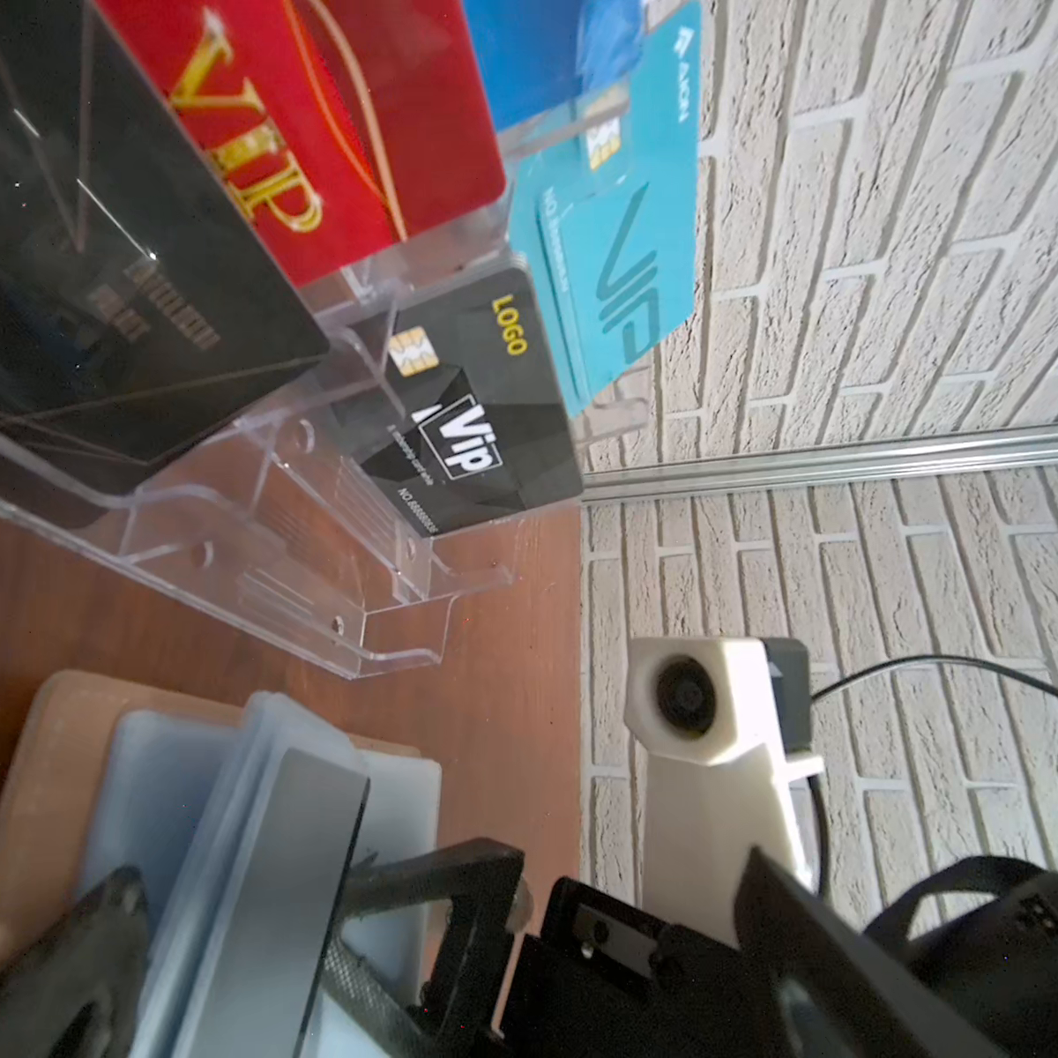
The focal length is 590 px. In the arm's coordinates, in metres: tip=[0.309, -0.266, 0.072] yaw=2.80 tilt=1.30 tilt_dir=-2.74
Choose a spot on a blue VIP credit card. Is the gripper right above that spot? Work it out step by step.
Blue VIP credit card: pixel (603, 236)
Going straight down, the gripper lands at: (245, 874)
Error right in the picture ≈ 0.036 m
Error up in the picture ≈ 0.134 m
Picture right, in the arm's axes = (cos(yaw), sin(yaw)) = (cos(2.80), sin(2.80)) = (-0.942, 0.335)
Picture up, in the arm's axes = (-sin(yaw), cos(yaw)) = (-0.335, -0.942)
Move = error right * picture right + error up * picture up = 0.036 * (-0.942, 0.335) + 0.134 * (-0.335, -0.942) = (-0.079, -0.114) m
Target = tip + move = (0.309, -0.266) + (-0.079, -0.114) = (0.230, -0.380) m
Distance to move = sqrt((-0.079)^2 + (-0.114)^2) = 0.139 m
Lined up (within 0.02 m)? 0.139 >= 0.02, so no
